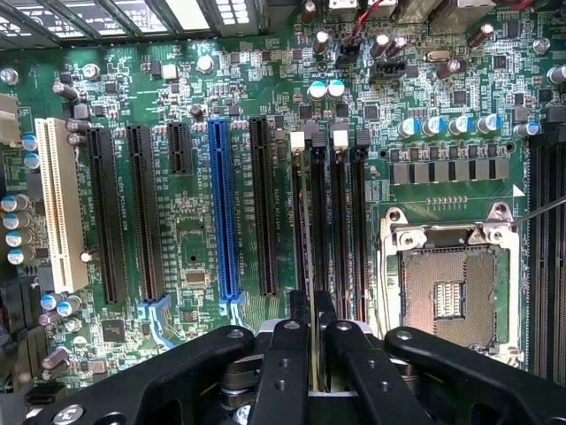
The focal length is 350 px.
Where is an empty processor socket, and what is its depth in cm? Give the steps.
Location: (451, 292)
Endpoints: (404, 296), (493, 296)
Size in the image = 493 - 404 = 89 px
Actual size ≈ 4.8 cm
Depth = focal length · actual size / size in the image = 350 · 4.8 / 89 = 18.9 cm
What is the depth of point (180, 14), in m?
0.15
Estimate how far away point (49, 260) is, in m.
0.18
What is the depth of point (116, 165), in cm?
18.0
